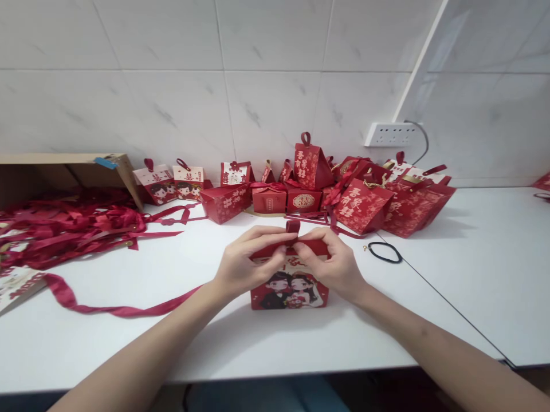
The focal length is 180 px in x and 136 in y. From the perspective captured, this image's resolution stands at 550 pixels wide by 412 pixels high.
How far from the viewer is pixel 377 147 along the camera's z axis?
1.978 feet

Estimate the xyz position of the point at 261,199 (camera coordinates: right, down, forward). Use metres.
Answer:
(-0.037, -0.022, 0.486)

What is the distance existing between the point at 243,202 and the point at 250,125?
0.985 feet

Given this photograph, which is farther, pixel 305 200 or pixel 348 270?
pixel 305 200

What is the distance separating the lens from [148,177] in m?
0.527

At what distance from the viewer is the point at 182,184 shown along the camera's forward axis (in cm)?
57.6

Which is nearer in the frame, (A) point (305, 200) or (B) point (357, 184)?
(B) point (357, 184)

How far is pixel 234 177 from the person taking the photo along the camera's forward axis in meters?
0.567

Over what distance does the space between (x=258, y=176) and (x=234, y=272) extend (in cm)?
48.6

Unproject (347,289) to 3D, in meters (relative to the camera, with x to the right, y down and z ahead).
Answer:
(0.082, 0.125, 0.205)

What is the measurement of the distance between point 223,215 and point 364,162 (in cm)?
39.1

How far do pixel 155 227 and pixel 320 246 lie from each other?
1.399ft

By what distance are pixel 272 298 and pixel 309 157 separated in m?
0.410

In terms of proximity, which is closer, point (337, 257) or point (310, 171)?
point (337, 257)

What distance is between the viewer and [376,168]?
447mm

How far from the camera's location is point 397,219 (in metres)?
0.434

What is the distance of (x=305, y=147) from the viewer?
0.466 metres

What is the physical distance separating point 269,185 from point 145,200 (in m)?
0.408

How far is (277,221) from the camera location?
48.5cm

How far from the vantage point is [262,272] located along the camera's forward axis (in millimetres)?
199

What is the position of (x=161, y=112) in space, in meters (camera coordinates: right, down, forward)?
(-0.312, -0.340, 0.489)
